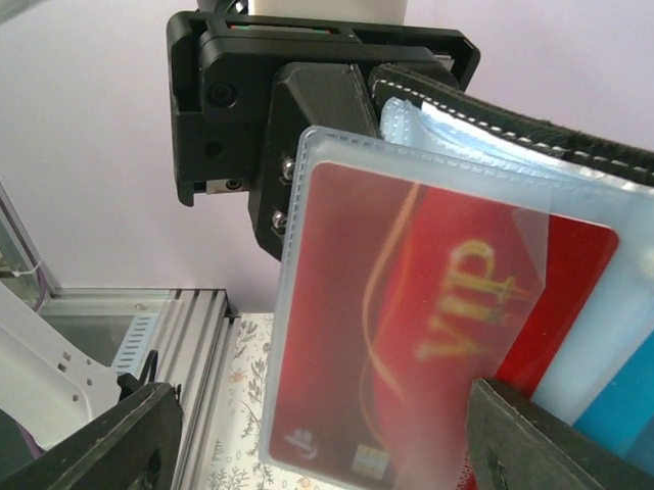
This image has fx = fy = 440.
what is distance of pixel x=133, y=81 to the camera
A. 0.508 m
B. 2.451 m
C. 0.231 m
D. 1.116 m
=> A.
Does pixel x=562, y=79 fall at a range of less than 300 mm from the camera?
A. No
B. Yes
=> A.
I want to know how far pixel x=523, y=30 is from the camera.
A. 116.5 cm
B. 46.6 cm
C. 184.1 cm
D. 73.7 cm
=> B.
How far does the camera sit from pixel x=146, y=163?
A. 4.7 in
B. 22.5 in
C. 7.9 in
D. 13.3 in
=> B.
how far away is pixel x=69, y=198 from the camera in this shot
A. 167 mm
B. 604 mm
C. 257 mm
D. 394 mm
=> B.
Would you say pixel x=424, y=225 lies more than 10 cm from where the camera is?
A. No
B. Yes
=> A.
